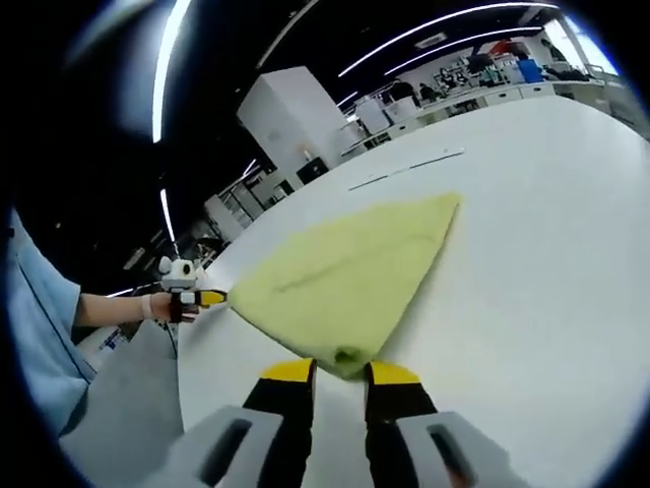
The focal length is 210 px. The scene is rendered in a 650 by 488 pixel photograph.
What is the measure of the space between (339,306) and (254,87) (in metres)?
3.49

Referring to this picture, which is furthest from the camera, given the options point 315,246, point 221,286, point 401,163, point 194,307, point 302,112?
point 302,112

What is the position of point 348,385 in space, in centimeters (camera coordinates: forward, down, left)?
(11.4, 7.6, -0.8)

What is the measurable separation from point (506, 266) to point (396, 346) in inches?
3.50

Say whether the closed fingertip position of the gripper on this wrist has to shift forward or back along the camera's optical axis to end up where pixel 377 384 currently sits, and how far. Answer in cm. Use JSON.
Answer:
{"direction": "back", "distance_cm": 4.9}

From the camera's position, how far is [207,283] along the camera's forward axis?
0.80 m

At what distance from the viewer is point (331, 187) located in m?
0.71

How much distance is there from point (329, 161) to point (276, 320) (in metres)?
2.81

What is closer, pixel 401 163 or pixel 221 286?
pixel 401 163

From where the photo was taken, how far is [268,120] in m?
2.58

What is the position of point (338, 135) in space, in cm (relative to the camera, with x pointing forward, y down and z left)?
(242.7, -160.8, -3.7)

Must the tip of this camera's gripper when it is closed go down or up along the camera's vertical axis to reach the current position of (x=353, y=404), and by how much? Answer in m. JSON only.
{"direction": "down", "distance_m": 0.026}

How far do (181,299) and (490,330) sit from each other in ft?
1.53

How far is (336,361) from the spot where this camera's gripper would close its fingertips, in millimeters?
18

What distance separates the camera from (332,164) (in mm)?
2684

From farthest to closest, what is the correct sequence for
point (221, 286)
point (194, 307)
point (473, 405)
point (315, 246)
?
point (221, 286) → point (194, 307) → point (315, 246) → point (473, 405)

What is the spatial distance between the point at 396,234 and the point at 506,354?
15.6 centimetres

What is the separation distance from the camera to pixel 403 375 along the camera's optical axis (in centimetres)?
8.5

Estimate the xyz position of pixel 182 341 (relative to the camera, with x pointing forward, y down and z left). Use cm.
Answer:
(41.4, 20.5, 39.1)

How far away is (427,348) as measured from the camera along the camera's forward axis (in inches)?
4.17

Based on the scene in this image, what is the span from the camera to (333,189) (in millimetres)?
649

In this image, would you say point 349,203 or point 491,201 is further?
point 349,203

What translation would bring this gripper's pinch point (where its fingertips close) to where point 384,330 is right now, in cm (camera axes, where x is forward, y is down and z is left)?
(0.2, -1.0, -2.0)

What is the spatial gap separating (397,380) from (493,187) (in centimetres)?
21.4

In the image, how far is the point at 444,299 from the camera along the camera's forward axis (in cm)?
12.4

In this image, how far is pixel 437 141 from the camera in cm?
44.4

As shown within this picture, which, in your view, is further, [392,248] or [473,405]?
[392,248]
